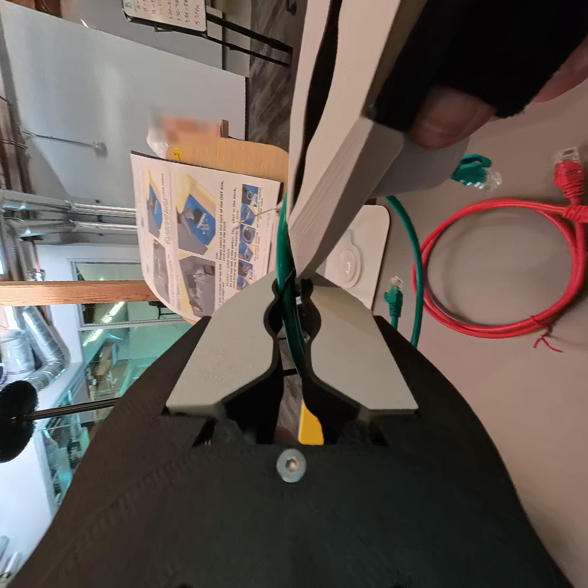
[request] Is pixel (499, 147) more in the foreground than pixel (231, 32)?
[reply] yep
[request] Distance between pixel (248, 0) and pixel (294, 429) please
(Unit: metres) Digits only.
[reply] 6.01
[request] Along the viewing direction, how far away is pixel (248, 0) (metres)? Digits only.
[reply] 3.72
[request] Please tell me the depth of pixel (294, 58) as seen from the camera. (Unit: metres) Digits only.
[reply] 2.20
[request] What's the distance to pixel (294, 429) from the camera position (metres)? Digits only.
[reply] 2.62
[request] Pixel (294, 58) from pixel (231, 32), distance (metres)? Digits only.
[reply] 3.32
